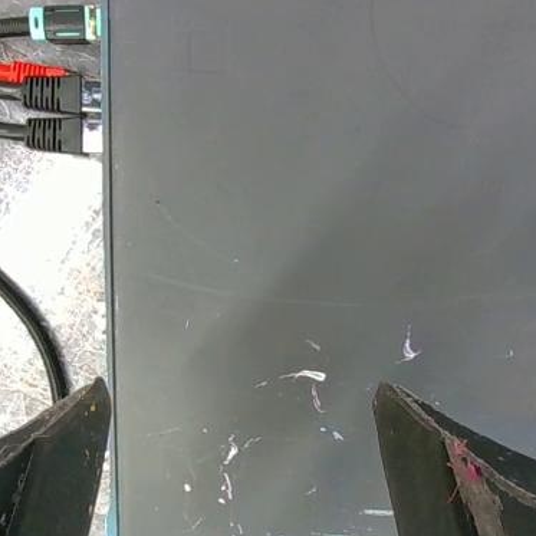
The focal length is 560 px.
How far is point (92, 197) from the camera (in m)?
0.24
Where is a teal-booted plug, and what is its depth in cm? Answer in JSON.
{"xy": [68, 25], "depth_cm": 20.3}
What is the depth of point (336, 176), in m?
0.19
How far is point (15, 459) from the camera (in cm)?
9.5
